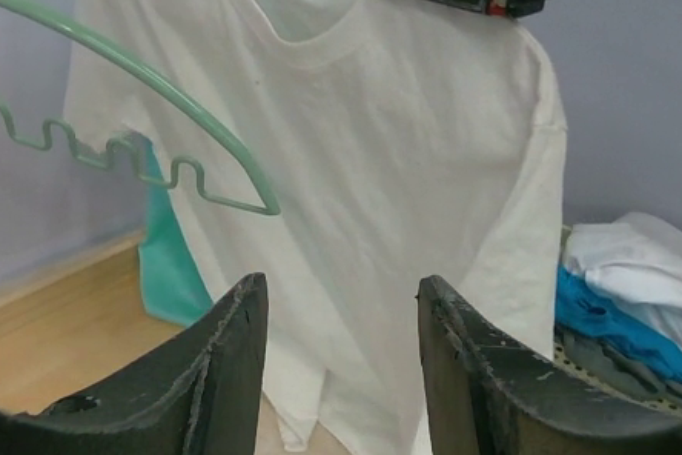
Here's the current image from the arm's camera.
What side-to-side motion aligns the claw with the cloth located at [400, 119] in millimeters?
right 35
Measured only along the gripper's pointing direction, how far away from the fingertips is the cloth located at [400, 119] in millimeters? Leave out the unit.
219
